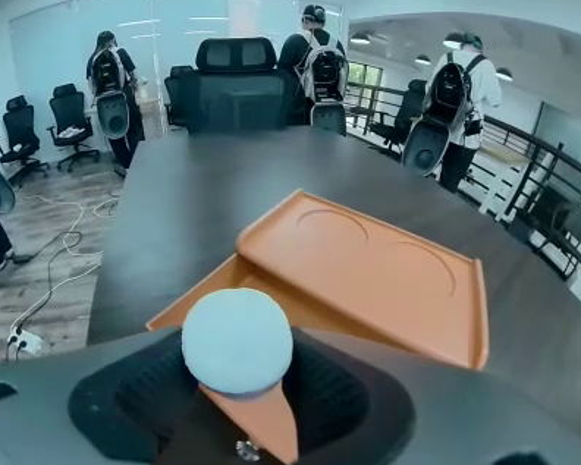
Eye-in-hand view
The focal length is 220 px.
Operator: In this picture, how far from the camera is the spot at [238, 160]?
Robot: approximately 58.6 centimeters
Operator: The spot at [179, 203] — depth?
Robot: approximately 39.2 centimeters
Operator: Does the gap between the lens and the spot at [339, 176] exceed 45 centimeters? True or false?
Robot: true
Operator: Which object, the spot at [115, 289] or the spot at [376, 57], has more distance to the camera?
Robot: the spot at [376, 57]
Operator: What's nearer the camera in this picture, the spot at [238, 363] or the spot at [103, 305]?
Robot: the spot at [238, 363]
